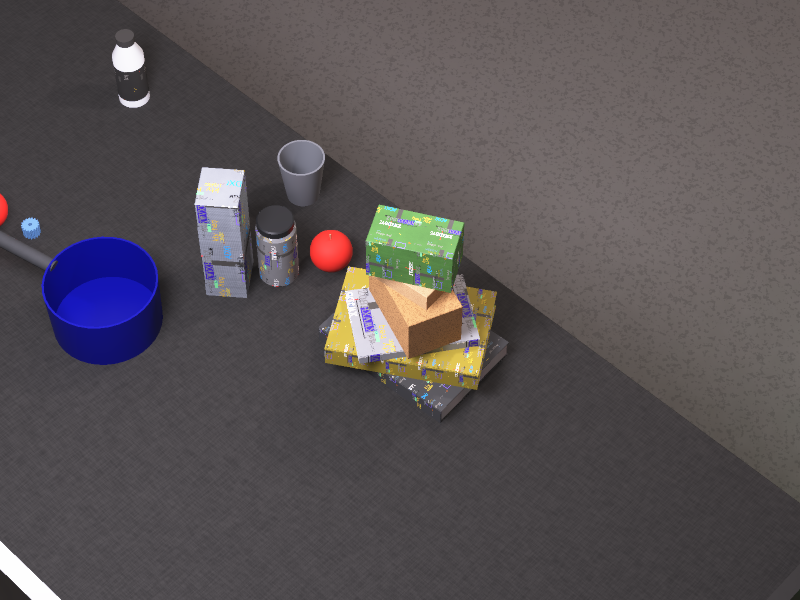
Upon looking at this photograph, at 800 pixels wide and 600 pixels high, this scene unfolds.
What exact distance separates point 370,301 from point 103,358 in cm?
40.3

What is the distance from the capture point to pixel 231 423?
2590 millimetres

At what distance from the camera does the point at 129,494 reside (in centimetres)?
251.8

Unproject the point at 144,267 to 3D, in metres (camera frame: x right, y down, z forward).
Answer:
(-0.384, -0.049, 2.692)

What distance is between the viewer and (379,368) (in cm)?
260.0

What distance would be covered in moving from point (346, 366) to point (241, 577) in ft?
1.175

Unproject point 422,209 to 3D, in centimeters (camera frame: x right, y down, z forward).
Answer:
(4.6, -18.6, 368.6)

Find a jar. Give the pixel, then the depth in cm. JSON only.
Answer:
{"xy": [277, 245], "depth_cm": 265.3}

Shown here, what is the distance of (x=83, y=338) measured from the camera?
8.524 ft

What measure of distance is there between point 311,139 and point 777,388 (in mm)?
1109

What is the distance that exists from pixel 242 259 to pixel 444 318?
0.335m

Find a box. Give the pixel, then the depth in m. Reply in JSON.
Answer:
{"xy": [224, 232], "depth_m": 2.602}

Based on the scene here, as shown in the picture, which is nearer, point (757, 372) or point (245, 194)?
point (245, 194)

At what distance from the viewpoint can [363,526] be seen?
248.9cm

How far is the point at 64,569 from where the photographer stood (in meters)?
2.446

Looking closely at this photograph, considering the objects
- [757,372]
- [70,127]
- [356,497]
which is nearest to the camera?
[356,497]

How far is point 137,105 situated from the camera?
2.960 metres

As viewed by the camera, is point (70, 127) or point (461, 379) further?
point (70, 127)

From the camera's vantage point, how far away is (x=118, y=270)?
273.1 centimetres
